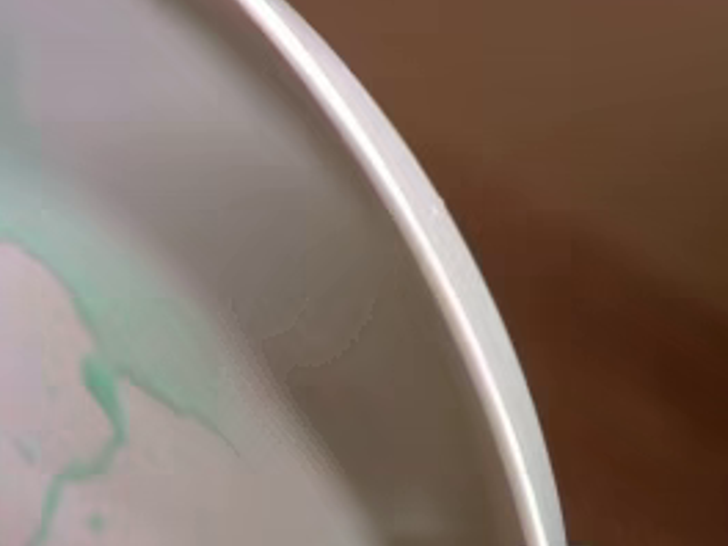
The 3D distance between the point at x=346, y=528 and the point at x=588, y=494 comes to 45.5 cm.
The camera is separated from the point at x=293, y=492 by 11.5 cm.
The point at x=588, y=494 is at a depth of 53.3 cm.
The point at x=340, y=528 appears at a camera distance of 11.3 cm.
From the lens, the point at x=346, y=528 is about 11.2 cm away.
